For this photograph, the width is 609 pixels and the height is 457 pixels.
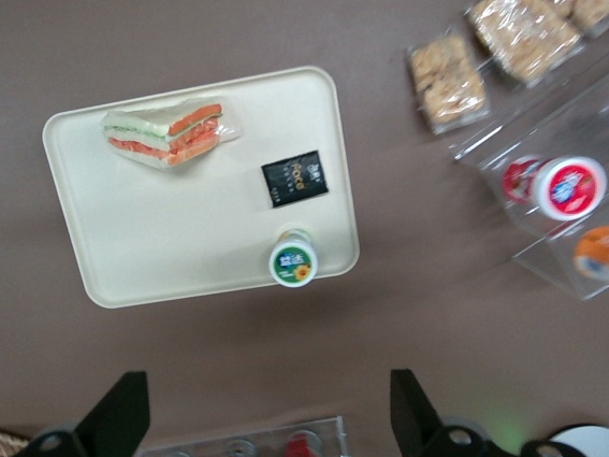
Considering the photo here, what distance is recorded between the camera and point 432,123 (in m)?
0.471

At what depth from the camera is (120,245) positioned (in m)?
0.562

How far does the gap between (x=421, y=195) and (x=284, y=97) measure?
0.215m

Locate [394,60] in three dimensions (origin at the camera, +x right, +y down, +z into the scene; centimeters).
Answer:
(11.0, -20.4, 50.4)

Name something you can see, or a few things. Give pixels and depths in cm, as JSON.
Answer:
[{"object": "tray", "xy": [164, 242], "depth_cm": 55.9}]

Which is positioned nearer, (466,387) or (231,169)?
(231,169)

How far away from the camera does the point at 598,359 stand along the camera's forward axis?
1.894 feet

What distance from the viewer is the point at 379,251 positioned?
0.554 m

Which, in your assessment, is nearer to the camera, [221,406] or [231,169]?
[231,169]

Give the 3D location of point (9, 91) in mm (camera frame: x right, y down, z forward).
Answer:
(-381, -176, 524)

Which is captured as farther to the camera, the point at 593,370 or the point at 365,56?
the point at 593,370

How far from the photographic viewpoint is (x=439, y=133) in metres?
0.520

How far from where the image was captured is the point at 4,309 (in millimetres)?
587

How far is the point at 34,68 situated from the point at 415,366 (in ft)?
2.110

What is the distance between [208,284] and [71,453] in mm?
486

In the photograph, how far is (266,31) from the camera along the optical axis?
0.502 m

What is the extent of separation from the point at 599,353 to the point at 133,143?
2.217ft

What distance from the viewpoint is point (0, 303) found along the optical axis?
0.585 m
